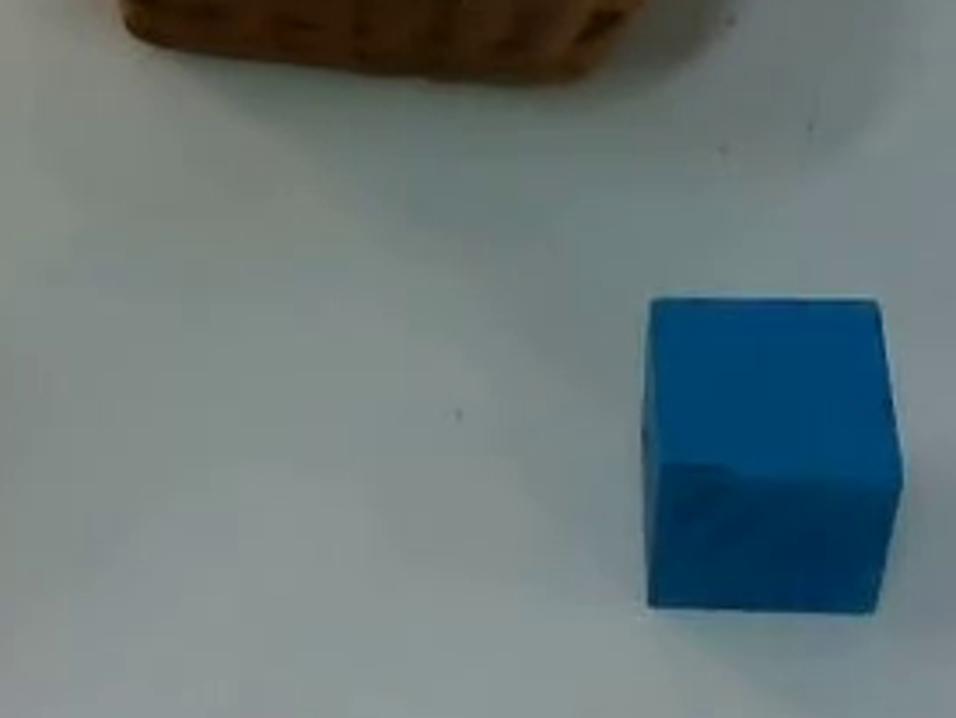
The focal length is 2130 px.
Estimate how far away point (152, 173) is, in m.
0.572
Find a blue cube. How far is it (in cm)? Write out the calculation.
Location: (772, 446)
Endpoints: (773, 299), (773, 611)
Span in the image = 611 - 299 = 312 px
Physical span ≈ 6.7 cm
Depth = focal length × physical span / span in the image = 2130 × 6.7 / 312 = 45.7 cm
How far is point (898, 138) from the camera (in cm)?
56.0
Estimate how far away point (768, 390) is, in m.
0.444
